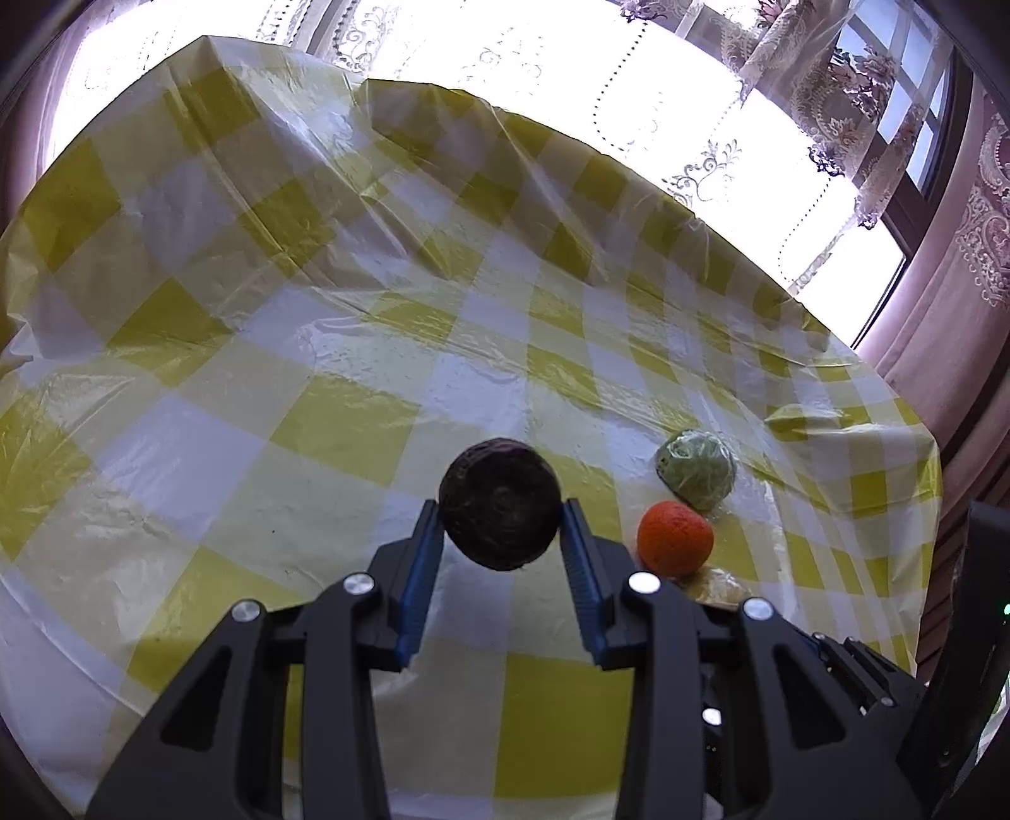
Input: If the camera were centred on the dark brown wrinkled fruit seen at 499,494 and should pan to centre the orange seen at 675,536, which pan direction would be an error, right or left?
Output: Left.
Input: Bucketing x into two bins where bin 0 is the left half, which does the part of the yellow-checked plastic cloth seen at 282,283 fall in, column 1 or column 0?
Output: Column 0.
